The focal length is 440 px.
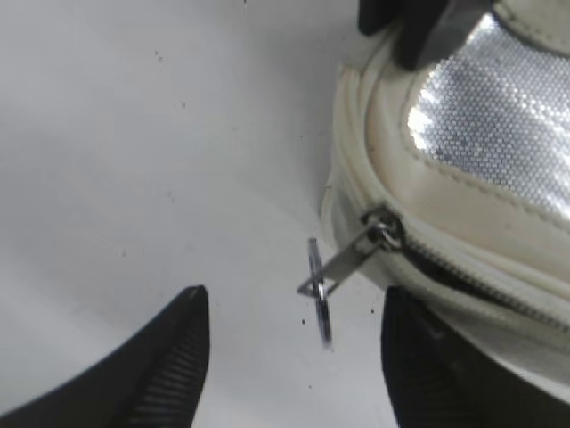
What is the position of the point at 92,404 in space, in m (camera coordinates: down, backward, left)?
(0.031, -0.067, 0.029)

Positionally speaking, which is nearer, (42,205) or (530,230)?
(530,230)

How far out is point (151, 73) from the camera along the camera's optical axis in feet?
0.854

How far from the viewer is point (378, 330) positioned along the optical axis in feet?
0.757

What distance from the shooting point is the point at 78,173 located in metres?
0.253

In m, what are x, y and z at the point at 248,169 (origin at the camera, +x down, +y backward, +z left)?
(-0.017, -0.248, 0.021)

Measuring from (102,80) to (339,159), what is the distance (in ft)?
0.670

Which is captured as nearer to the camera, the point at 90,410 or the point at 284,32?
the point at 90,410

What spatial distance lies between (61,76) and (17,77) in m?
0.027

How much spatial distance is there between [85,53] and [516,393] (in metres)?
0.275

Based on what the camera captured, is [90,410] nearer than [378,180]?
Yes

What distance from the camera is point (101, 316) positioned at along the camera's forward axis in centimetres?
23.9

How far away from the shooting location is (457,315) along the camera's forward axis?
105 millimetres

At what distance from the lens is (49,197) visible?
0.825 feet

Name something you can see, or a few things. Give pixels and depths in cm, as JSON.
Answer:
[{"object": "cream zipper", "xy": [481, 277], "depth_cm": 9.6}, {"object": "small silver slider", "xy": [383, 230], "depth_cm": 10.2}]

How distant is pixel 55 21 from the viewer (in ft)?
0.881

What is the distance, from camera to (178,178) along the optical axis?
0.819 ft

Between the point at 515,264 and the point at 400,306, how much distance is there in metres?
0.027
